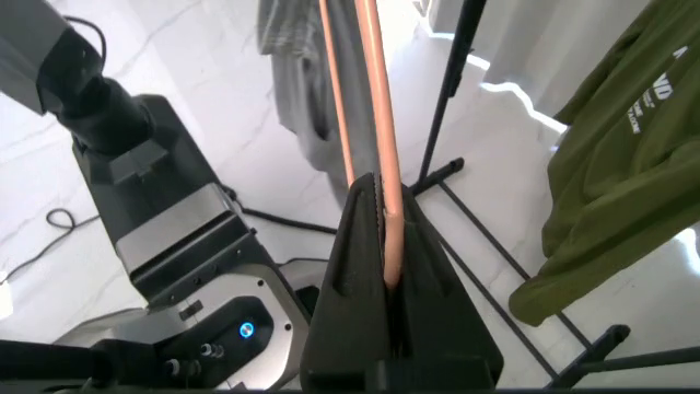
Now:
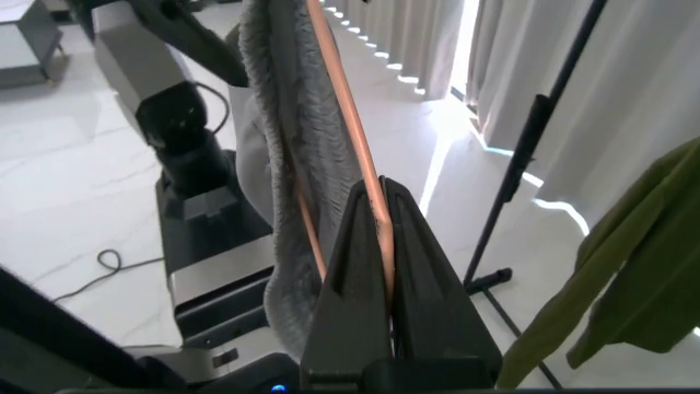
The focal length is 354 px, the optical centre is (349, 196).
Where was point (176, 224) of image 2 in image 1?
[107, 190]
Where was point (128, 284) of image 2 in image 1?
[88, 240]
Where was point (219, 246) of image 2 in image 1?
[159, 205]
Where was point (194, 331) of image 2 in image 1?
[155, 291]
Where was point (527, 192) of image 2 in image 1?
[474, 76]
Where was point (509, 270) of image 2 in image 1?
[461, 160]
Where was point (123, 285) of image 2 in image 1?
[83, 242]
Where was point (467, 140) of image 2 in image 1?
[412, 29]
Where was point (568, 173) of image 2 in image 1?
[512, 52]
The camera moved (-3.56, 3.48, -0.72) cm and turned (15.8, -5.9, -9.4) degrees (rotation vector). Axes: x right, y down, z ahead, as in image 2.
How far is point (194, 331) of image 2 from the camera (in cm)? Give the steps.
In image 1: (155, 291)
Lens distortion: small
Corrected for the turn = (155, 291) rotated by (-15.8, 5.9, 9.4) degrees = (161, 364)
Disparity in x = 161 - 194 = -33 px
Pixels from centre = 161 - 349 = -188 px
Depth = (focal length * move right - pixels from centre * move ahead) / disparity = (354 * (-3.56) - (-188) * (-0.72)) / (-33) = (-1260.24 - 135.36) / (-33) = -1395.6 / (-33) = 42.3 cm
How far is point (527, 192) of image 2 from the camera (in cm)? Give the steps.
In image 1: (474, 76)
Lens distortion: small
Corrected for the turn = (474, 76) rotated by (-15.8, 5.9, 9.4) degrees = (520, 199)
Disparity in x = 520 - 527 = -7 px, too small to triangulate
Estimated depth: about 159.4 cm
